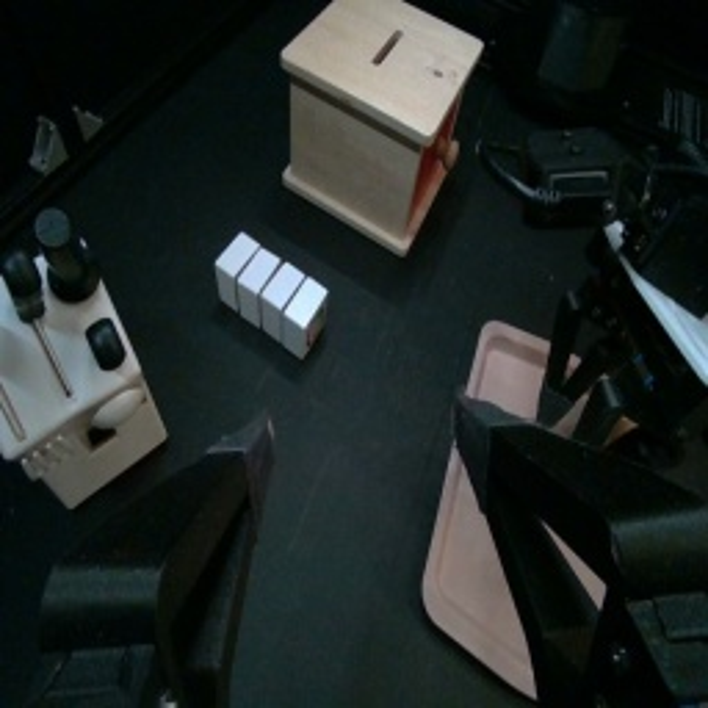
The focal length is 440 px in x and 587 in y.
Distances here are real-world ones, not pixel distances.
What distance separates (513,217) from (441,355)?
189 millimetres

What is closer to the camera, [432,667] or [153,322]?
[432,667]

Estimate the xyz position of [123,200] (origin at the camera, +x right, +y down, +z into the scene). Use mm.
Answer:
(-248, -126, 460)

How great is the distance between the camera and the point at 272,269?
389mm

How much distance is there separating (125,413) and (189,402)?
95 millimetres

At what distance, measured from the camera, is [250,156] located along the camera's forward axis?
510 millimetres

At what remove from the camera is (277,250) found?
451mm

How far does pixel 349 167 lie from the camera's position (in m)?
0.44

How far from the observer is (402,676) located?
296mm

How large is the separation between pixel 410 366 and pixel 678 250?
0.23 metres

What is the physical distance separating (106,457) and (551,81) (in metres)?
0.65

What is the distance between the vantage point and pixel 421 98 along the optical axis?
15.69 inches

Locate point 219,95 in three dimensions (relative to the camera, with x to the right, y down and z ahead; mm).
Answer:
(-174, -253, 553)

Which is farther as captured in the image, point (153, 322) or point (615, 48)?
point (615, 48)

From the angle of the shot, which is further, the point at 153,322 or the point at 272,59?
the point at 272,59

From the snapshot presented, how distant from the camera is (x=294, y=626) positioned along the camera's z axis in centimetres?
30.3

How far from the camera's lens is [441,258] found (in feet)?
1.54

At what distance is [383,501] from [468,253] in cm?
24.1

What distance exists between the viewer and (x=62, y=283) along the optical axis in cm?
23.5

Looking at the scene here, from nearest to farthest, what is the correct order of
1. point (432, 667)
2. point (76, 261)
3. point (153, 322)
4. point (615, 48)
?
point (76, 261), point (432, 667), point (153, 322), point (615, 48)

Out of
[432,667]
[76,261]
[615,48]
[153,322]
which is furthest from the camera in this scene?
[615,48]

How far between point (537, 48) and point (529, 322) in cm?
35.6

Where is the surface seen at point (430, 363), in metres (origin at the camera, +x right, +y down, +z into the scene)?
(0.070, 0.005, 0.411)
